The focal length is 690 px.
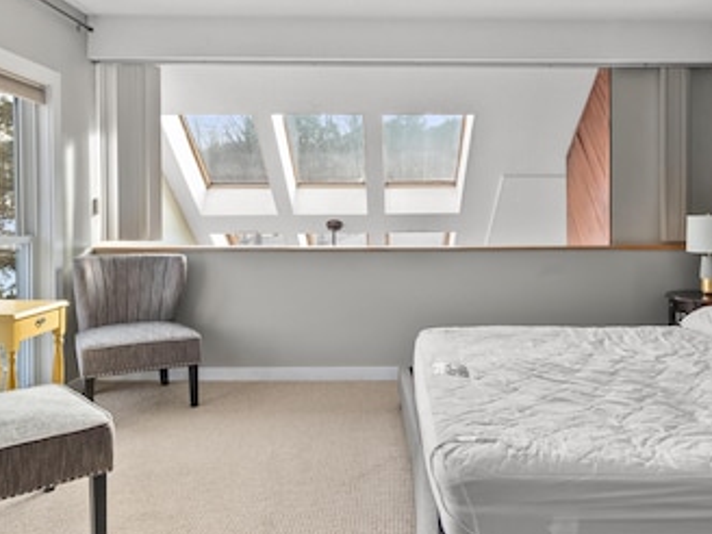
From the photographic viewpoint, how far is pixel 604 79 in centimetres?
499

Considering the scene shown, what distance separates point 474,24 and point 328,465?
9.46 ft

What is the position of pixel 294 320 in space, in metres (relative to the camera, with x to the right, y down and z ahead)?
(-0.40, 0.34, 4.69)

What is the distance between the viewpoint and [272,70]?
506cm

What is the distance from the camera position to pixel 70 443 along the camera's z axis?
238 centimetres

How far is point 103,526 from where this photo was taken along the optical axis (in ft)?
8.31

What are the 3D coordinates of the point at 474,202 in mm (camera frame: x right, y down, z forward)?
(1066, -581, 6099)

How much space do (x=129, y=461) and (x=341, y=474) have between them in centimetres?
100

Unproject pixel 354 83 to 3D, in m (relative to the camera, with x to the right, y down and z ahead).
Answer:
(0.00, -1.38, 5.09)

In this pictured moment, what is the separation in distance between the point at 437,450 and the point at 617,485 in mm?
498

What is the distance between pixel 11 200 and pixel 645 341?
3.49 metres

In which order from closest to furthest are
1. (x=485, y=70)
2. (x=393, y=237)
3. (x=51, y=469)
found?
(x=51, y=469)
(x=485, y=70)
(x=393, y=237)

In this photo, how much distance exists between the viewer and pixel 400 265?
4.66 m

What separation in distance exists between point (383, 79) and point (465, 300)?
5.77ft

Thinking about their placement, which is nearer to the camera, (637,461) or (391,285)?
(637,461)

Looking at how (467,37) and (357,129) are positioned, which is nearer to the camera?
(467,37)

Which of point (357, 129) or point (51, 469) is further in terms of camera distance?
point (357, 129)

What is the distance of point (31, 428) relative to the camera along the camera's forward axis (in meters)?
2.36

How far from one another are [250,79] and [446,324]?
91.5 inches

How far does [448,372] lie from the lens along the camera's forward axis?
2.94 meters

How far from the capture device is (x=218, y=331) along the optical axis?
186 inches

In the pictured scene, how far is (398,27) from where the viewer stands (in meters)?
4.38

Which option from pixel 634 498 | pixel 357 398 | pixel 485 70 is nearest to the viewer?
pixel 634 498
